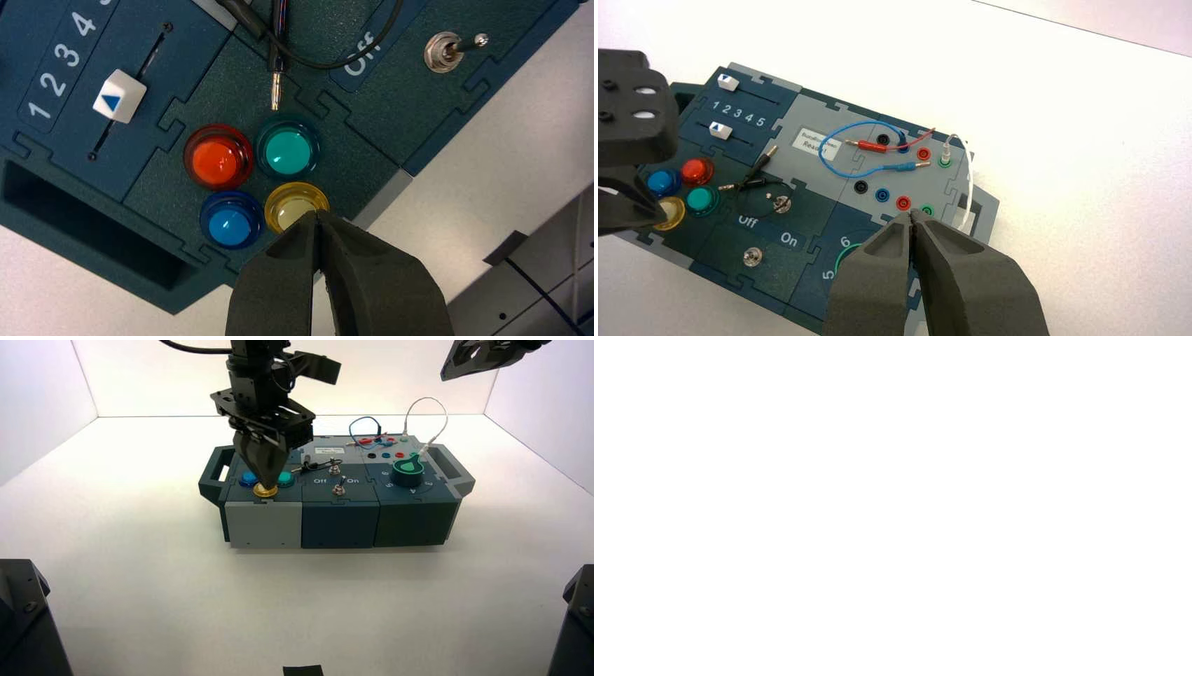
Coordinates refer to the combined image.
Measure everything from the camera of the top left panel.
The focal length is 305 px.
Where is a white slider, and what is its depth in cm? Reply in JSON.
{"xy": [120, 95], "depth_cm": 12.2}
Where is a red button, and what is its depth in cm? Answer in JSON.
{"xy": [218, 157], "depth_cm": 13.8}
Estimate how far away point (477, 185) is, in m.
0.250
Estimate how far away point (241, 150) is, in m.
0.142
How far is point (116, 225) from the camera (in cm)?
17.9
